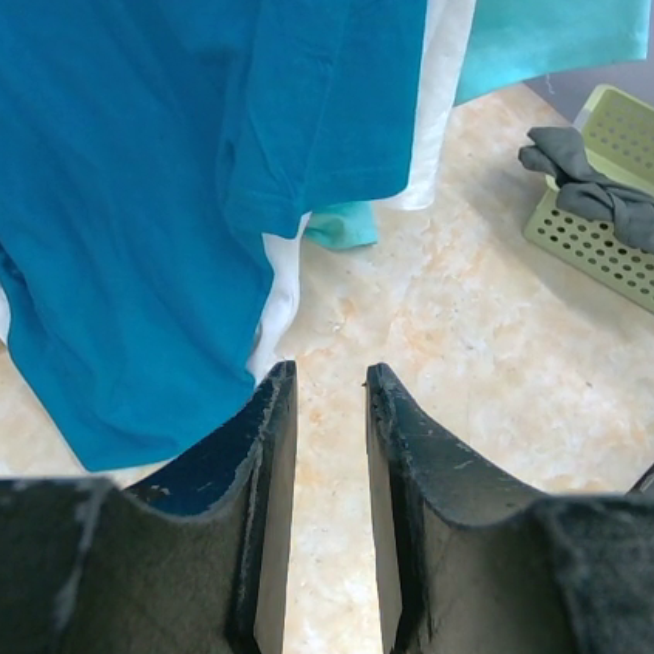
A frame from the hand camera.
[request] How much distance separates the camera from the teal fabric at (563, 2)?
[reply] 34.9cm
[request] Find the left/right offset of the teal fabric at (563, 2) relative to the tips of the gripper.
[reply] right: 13.3cm
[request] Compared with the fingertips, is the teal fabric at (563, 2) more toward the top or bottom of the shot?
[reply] top
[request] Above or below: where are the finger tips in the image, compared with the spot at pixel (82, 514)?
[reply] above
